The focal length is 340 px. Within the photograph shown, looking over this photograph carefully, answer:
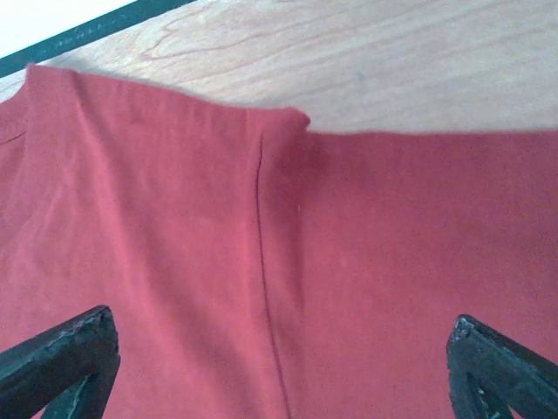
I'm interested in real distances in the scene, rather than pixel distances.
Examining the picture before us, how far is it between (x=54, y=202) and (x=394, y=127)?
195mm

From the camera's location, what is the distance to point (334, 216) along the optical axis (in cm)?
14.6

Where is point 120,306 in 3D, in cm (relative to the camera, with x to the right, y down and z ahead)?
(-8.2, 5.1, 17.5)

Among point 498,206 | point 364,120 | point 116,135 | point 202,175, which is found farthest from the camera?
point 116,135

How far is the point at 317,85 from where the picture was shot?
0.16 metres

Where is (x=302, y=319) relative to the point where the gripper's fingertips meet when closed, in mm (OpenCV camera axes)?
(9, 15, 49)

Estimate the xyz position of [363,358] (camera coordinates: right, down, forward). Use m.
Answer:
(0.033, 0.060, 0.135)

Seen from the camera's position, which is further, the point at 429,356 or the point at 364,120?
the point at 364,120

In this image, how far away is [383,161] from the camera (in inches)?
5.65

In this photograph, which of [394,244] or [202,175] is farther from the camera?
[202,175]

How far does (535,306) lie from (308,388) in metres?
0.09

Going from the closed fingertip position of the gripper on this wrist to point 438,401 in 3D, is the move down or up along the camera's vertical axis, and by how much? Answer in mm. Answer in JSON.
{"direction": "down", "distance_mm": 39}

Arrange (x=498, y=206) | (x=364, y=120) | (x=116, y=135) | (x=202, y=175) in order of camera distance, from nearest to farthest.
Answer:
(x=498, y=206)
(x=364, y=120)
(x=202, y=175)
(x=116, y=135)

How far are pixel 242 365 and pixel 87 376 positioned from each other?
80 mm

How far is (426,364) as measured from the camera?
127 mm

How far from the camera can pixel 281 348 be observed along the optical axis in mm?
146

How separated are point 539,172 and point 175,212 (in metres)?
0.16

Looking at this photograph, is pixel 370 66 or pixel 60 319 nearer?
pixel 370 66

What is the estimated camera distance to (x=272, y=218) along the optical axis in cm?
15.5

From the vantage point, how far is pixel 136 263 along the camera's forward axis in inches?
6.94

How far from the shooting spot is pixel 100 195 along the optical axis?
0.19 metres

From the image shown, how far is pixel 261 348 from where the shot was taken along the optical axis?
5.84 inches

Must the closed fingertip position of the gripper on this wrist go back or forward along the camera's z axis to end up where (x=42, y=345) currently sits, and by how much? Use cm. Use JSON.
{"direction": "back", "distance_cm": 2.8}

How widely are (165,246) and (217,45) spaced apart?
0.11 metres

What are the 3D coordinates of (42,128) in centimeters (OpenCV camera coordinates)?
(-15.1, -5.0, 21.5)

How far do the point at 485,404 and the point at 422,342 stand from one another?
0.05 metres

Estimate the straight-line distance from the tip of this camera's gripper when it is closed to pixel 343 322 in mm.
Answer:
52
